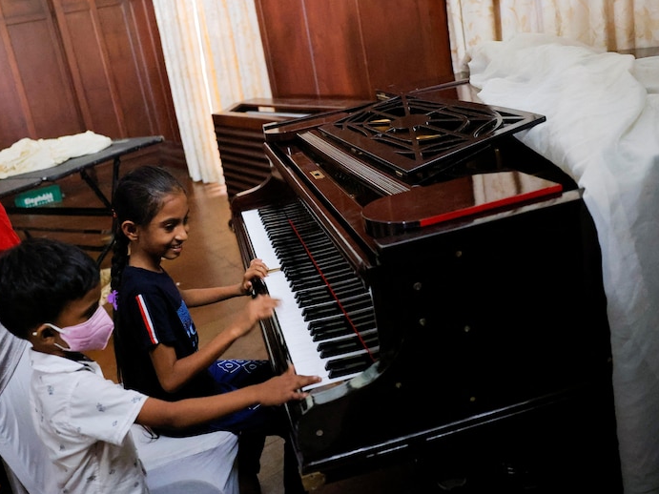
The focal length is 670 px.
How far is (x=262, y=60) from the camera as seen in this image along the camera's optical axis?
587cm

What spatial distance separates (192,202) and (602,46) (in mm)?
4869

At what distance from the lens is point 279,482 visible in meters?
2.44

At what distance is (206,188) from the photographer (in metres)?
7.39

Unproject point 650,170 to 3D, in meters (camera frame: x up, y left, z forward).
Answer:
(0.14, -0.58, 1.19)

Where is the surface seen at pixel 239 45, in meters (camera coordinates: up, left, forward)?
(1.78, 0.79, 5.99)

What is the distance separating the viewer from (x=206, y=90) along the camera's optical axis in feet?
23.4

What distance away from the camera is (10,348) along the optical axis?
1873mm

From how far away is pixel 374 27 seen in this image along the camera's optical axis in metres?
4.17

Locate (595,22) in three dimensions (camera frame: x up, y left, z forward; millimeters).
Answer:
(902, -1068, 2678)

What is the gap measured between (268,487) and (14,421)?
95 centimetres

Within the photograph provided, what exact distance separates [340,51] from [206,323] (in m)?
2.09

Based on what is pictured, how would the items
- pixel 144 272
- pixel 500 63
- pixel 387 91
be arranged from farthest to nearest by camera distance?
1. pixel 387 91
2. pixel 500 63
3. pixel 144 272

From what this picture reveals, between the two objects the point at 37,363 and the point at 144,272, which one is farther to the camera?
the point at 144,272

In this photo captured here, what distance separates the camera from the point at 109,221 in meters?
6.80

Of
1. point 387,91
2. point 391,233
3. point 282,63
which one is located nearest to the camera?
point 391,233

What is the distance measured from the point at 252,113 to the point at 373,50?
0.89 metres

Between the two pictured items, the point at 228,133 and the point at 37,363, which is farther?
the point at 228,133

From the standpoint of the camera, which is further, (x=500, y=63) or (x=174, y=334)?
(x=500, y=63)

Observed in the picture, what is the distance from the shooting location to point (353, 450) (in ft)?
4.07

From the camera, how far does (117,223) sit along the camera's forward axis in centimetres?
187

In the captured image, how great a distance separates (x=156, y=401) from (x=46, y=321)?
0.29m

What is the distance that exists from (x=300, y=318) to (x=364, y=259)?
473 millimetres
